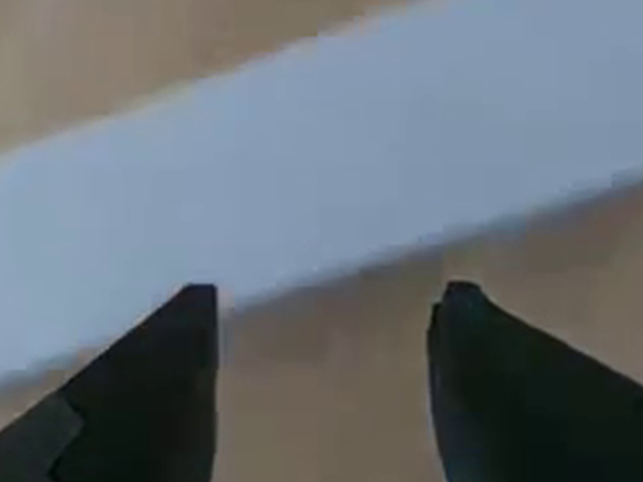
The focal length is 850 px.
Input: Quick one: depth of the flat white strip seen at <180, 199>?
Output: 18.9 centimetres
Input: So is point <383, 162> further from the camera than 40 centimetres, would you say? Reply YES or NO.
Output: NO
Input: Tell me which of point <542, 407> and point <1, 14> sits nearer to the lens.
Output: point <542, 407>
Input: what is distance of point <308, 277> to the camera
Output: 18.6 centimetres
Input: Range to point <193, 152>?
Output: 19.0 centimetres
